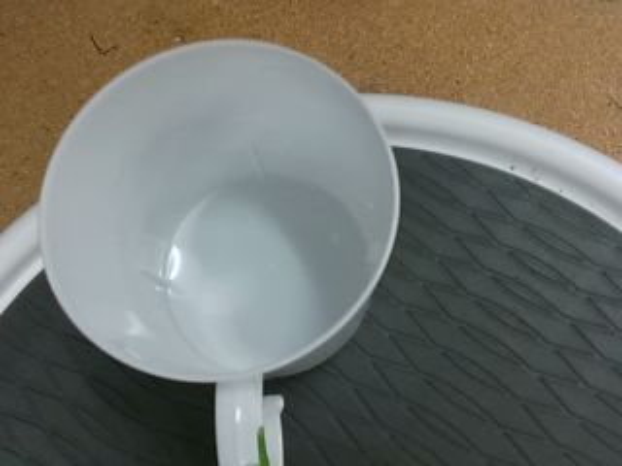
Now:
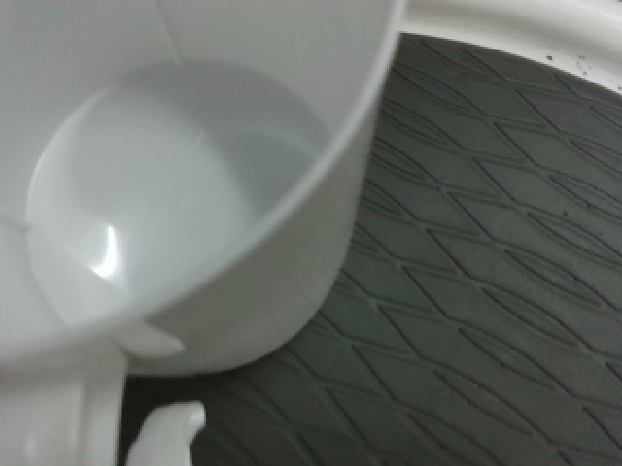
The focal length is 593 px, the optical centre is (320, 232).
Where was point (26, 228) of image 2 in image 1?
[170, 281]
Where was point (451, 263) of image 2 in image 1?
[439, 308]
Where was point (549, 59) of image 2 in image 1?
[511, 169]
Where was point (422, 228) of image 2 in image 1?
[420, 284]
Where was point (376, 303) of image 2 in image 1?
[388, 334]
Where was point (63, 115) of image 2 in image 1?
[191, 209]
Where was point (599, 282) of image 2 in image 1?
[537, 324]
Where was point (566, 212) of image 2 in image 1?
[518, 276]
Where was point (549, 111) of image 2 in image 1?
[509, 206]
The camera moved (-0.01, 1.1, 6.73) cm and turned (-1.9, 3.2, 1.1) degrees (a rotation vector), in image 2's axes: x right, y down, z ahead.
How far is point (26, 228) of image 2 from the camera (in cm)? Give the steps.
Same point in image 1: (170, 281)
Lens distortion: small
Without the rotation = (170, 281) rotated by (1.9, -3.2, -1.1) degrees = (135, 265)
Disparity in x = 135 - 26 = 109 px
Pixels from centre = 135 - 320 = -185 px
Depth = (focal length × move right - pixels from centre × move ahead) / disparity = (593 × (-0.01) - (-185) × 6.73) / 109 = (-5.93 - (-1245.05)) / 109 = 1239.12 / 109 = 11.4 cm
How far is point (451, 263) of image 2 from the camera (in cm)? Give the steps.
Same point in image 1: (439, 308)
Lens distortion: small
Without the rotation = (439, 308) rotated by (1.9, -3.2, -1.1) degrees = (406, 286)
Disparity in x = 406 - 451 = -45 px
Pixels from centre = 406 - 320 = 86 px
Depth = (focal length × move right - pixels from centre × move ahead) / disparity = (593 × (-0.01) - 86 × 6.73) / (-45) = (-5.93 - 578.78) / (-45) = -584.71 / (-45) = 13.0 cm
